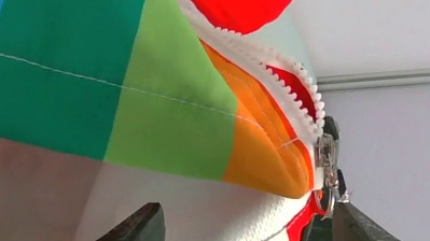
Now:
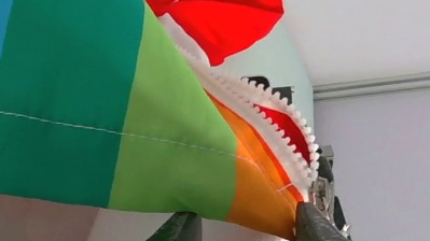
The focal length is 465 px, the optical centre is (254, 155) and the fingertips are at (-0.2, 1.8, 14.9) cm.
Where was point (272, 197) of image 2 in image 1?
[274, 156]
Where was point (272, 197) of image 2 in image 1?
[274, 156]
